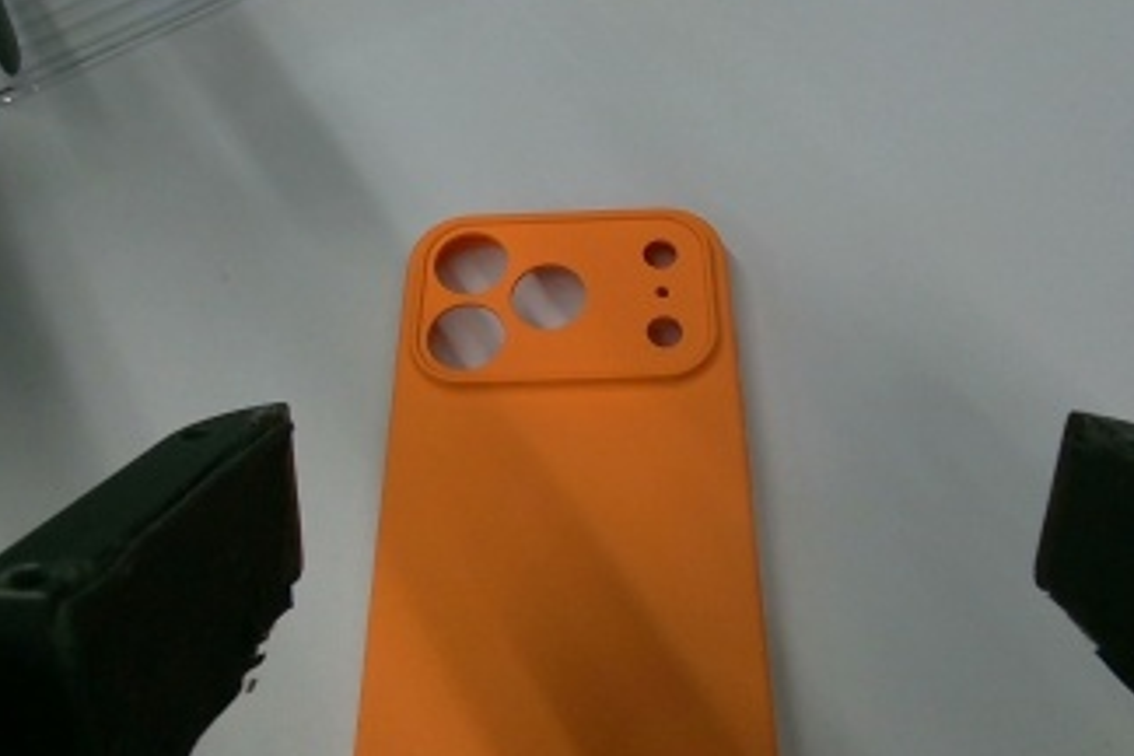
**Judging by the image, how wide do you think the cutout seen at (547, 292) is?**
Roughly 1.6 centimetres

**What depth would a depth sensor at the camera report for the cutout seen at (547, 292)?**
Roughly 17.5 centimetres

